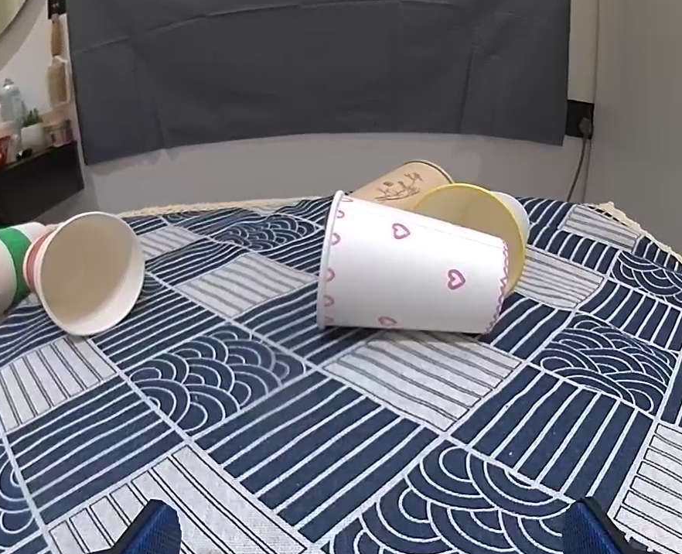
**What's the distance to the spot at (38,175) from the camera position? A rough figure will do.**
94 cm, roughly.

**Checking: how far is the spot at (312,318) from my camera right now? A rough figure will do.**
That's 28 cm.

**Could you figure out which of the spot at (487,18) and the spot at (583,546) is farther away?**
The spot at (487,18), I'd say.

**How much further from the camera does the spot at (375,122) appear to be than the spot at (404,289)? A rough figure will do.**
Around 79 cm, I think.

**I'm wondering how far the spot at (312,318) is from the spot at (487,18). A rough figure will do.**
92 cm or so.

